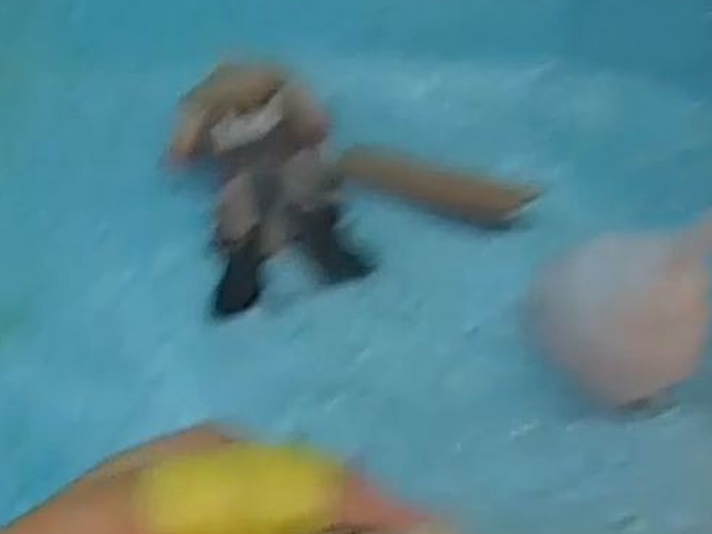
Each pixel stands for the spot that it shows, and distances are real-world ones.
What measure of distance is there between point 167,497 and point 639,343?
0.133 meters

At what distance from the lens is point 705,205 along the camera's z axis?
26.3cm

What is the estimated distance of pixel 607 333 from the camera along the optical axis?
0.257 meters

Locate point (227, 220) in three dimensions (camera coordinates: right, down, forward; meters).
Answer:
(-0.028, -0.010, 0.247)

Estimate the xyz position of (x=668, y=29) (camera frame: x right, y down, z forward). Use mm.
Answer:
(76, -58, 274)

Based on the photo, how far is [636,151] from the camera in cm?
26.7

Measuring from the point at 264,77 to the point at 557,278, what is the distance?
0.081 metres

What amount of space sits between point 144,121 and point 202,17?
0.030 meters

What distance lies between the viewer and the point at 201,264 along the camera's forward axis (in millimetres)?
260

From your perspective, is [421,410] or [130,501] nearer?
[130,501]

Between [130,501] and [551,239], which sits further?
[551,239]

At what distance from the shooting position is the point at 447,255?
0.262 m

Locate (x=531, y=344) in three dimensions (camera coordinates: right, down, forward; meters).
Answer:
(0.039, 0.017, 0.257)

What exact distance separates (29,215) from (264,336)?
0.205 ft

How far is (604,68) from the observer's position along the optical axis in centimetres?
27.2

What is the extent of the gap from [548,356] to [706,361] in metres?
0.035

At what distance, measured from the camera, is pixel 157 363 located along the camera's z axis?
25.6cm

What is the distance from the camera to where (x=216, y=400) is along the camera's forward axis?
9.99 inches

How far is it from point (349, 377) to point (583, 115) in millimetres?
83

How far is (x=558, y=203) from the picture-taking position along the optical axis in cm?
26.5
